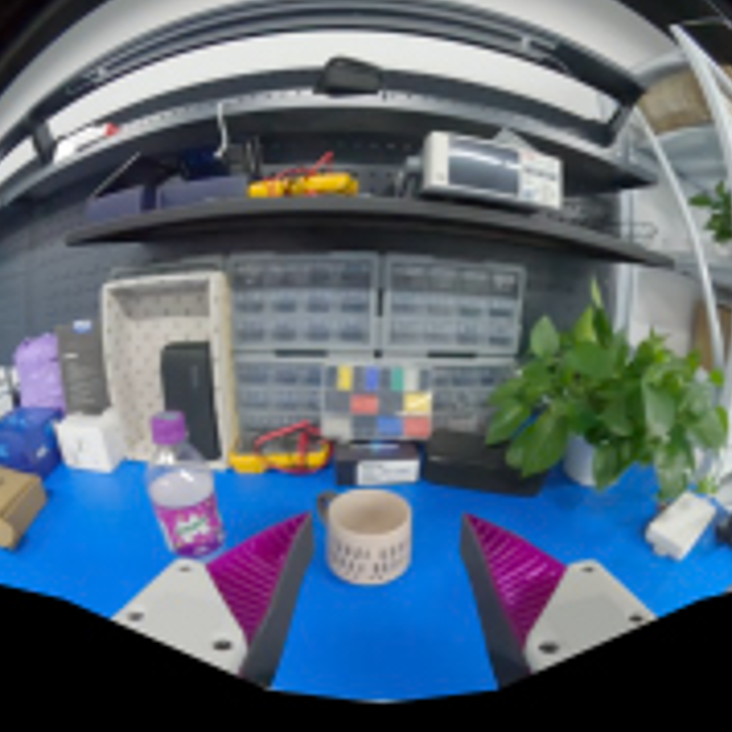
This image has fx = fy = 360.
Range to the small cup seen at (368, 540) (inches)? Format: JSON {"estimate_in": 13.3}
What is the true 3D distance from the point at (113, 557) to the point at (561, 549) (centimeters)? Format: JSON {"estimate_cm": 62.5}
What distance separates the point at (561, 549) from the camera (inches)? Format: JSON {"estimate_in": 15.7}
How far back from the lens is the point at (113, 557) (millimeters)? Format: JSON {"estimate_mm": 339}
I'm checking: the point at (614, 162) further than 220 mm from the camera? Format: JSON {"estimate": true}
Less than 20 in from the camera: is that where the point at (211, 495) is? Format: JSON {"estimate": true}
